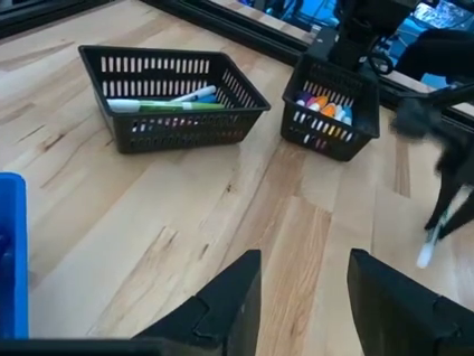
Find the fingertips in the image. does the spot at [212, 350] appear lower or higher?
lower

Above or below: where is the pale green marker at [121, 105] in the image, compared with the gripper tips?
above

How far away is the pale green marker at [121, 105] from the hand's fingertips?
27.8 centimetres

